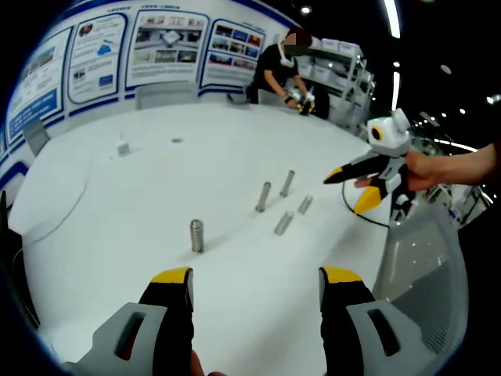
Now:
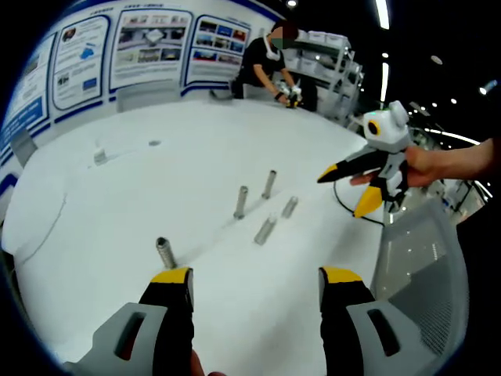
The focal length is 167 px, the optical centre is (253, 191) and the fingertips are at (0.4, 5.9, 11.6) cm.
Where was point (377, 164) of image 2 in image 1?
[380, 169]
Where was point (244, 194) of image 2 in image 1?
[267, 189]
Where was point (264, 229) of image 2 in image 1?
[282, 222]
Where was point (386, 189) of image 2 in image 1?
[385, 190]
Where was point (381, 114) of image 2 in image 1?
[384, 121]
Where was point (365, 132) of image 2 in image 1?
[369, 138]
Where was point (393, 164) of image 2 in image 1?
[393, 167]
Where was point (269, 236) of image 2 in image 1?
[287, 229]
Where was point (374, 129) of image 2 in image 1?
[377, 135]
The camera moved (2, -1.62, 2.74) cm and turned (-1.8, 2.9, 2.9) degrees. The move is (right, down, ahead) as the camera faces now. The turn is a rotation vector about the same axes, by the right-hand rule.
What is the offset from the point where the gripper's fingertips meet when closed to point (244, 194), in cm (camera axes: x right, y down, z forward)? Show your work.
In image 1: (267, 189)
Lens distortion: small
Without the rotation = (267, 189) rotated by (1.8, -2.9, -2.9) degrees = (258, 183)
Shift in x = 258 - 244 = 14 px
Pixels from centre = 258 - 253 = 5 px
Depth = (focal length × move right - pixels from centre × move ahead) / shift = (167 × 2 - 5 × 2.74) / 14 = (334 - 13.7) / 14 = 320.3 / 14 = 22.9 cm
Right of the camera = (x - centre x) × depth / focal length = (244 - 253) × 22.9 / 167 = -1.2 cm
Down from the camera = (y - centre y) × depth / focal length = (194 - 191) × 22.9 / 167 = 0.4 cm
From the fingertips = (right, down, depth) - fingertips = (-1.2, 0.4, 22.9) - (0.4, 5.9, 11.6) = (-1.6, -5.5, 11.3) cm
Would the fingertips close on that exact spot? no
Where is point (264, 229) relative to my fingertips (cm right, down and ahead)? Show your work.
In image 1: (282, 222)
Lens distortion: small
Without the rotation = (282, 222) rotated by (1.8, -2.9, -2.9) degrees = (275, 215)
Shift in y = 215 - 229 = -14 px
Pixels from centre = 215 - 191 = 24 px
Depth = (focal length × move down - pixels from centre × move ahead) / shift = (167 × (-1.62) - 24 × 2.74) / (-14) = (-270.54 - 65.76) / (-14) = -336.3 / (-14) = 24.0 cm
Right of the camera = (x - centre x) × depth / focal length = (264 - 253) × 24.0 / 167 = 1.6 cm
Down from the camera = (y - centre y) × depth / focal length = (229 - 191) × 24.0 / 167 = 5.5 cm
From the fingertips = (right, down, depth) - fingertips = (1.6, 5.5, 24.0) - (0.4, 5.9, 11.6) = (1.2, -0.4, 12.4) cm
Would the fingertips close on that exact spot? no
